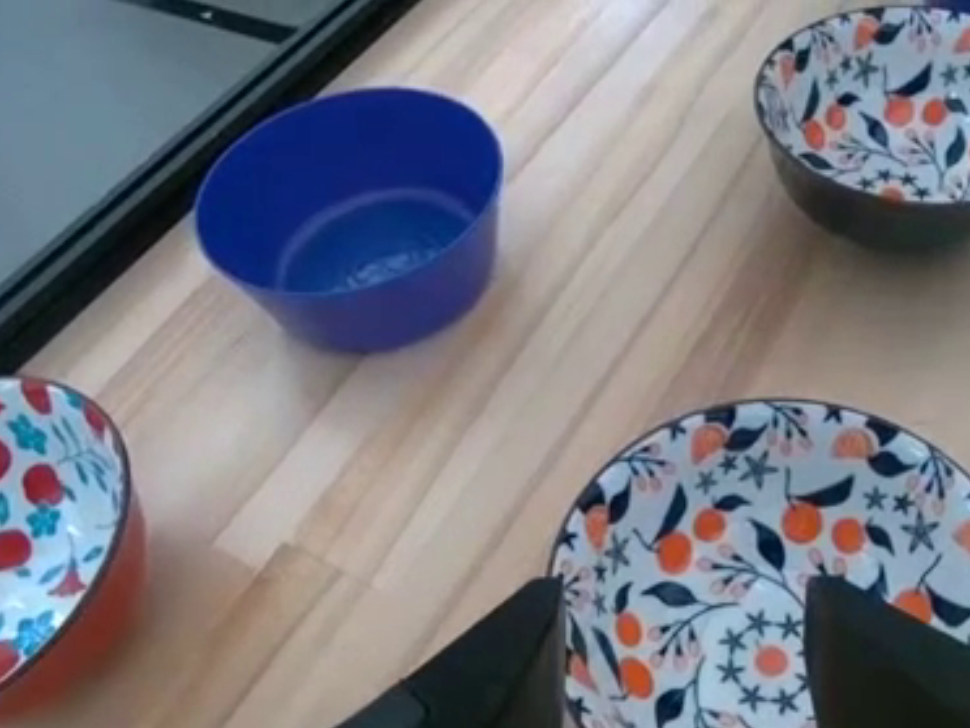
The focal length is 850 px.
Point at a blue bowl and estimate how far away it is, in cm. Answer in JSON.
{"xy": [350, 194], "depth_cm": 37.4}
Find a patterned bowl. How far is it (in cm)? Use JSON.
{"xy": [924, 110], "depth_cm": 35.3}
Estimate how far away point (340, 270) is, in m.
0.364
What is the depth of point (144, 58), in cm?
205.3
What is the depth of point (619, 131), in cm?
39.8
